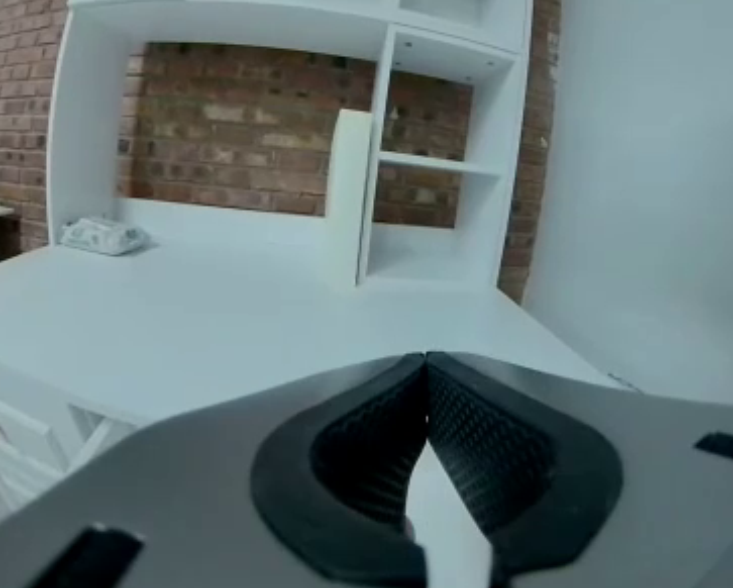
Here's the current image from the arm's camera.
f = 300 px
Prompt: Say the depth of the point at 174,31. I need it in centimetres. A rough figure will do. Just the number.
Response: 50

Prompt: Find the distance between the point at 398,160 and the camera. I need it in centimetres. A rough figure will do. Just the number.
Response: 51

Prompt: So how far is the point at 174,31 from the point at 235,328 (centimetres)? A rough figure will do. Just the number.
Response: 70

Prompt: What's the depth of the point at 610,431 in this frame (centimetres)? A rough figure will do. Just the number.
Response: 5

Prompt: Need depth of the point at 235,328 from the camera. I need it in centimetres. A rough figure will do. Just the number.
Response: 42

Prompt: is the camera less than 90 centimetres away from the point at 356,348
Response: yes

